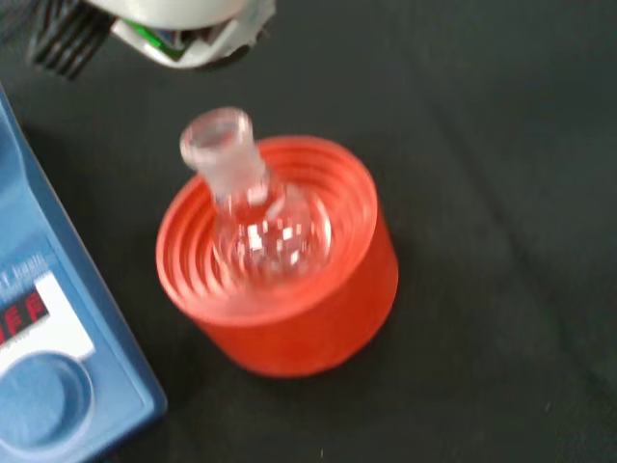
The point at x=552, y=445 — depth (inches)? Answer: about 8.3 in
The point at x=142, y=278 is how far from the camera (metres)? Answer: about 0.300 m
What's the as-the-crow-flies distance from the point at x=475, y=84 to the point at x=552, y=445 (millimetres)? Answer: about 187 mm
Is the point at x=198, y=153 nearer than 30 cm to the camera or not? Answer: yes
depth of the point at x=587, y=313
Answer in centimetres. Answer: about 23.5 cm
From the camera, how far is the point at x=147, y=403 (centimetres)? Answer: about 23.1 cm
